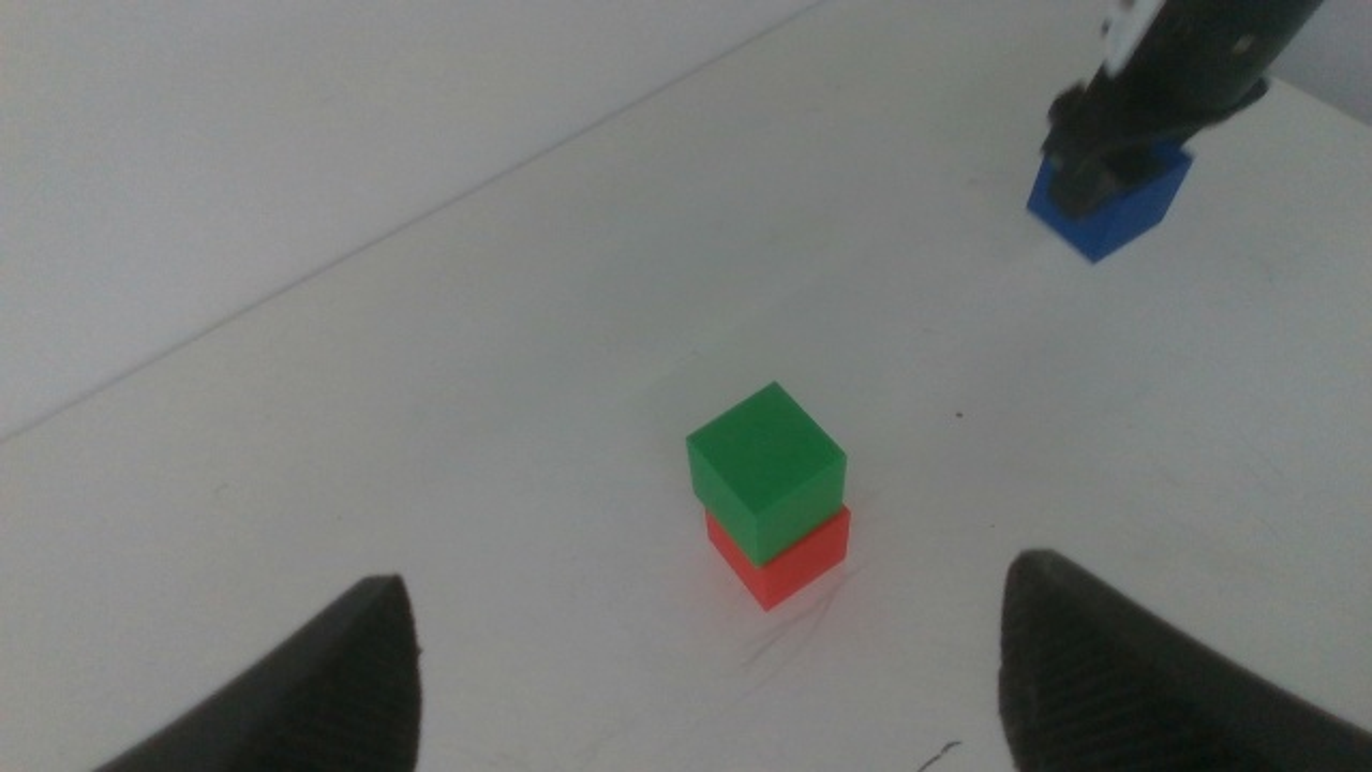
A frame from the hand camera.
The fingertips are 348 millimeters off the work surface.
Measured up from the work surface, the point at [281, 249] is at 36 millimeters.
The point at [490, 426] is 0 millimeters above the work surface.
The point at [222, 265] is 48 millimeters above the work surface.
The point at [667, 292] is 0 millimeters above the work surface.
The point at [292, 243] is 37 millimeters above the work surface.
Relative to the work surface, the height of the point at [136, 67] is 183 millimeters.
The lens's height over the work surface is 461 millimeters.
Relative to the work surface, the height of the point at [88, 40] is 206 millimeters.
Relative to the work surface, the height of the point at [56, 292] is 87 millimeters.
